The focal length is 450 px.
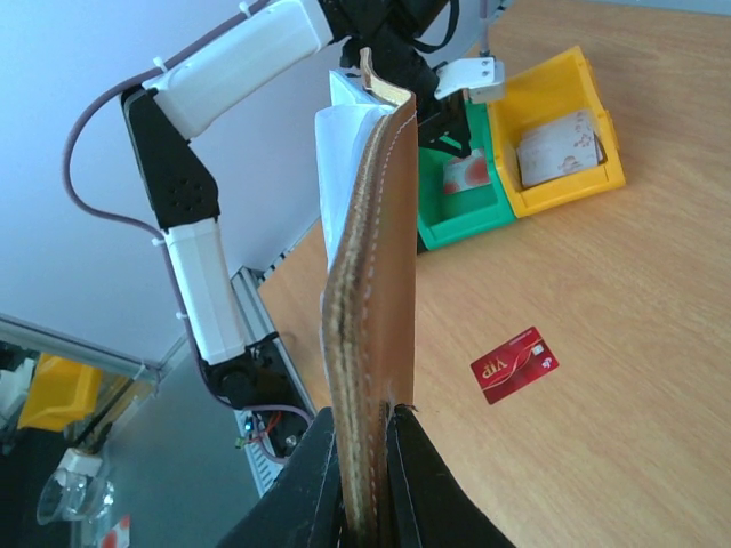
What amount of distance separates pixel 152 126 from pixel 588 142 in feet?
1.555

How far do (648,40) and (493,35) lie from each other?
26.0 cm

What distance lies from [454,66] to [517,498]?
1.526 ft

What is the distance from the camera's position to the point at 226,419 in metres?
0.735

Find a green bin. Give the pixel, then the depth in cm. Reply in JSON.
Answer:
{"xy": [454, 231], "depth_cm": 57.3}

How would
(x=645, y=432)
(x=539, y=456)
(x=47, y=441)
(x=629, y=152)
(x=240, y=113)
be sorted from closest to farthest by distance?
1. (x=645, y=432)
2. (x=539, y=456)
3. (x=629, y=152)
4. (x=240, y=113)
5. (x=47, y=441)

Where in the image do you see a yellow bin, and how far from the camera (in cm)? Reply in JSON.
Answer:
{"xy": [561, 193], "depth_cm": 50.4}

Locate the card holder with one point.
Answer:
[371,285]

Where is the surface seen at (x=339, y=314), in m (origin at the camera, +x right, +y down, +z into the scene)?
(-0.003, 0.007, 0.068)

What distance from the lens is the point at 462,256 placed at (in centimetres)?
59.6

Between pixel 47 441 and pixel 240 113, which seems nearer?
pixel 240 113

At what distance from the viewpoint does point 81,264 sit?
0.757m

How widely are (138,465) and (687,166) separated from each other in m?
0.963

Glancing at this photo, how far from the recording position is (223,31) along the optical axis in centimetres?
42.2

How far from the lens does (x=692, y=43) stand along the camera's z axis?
1.734ft

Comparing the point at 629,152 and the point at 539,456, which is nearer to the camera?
the point at 539,456

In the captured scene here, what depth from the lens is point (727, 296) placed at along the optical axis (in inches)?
15.69

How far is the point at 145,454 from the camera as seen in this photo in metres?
0.830

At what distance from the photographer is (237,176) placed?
799 millimetres

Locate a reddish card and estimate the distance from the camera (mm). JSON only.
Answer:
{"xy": [466, 174], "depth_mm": 649}

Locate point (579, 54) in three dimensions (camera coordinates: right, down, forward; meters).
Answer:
(0.254, -0.253, 0.520)

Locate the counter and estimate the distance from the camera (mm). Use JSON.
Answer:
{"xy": [640, 341], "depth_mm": 424}
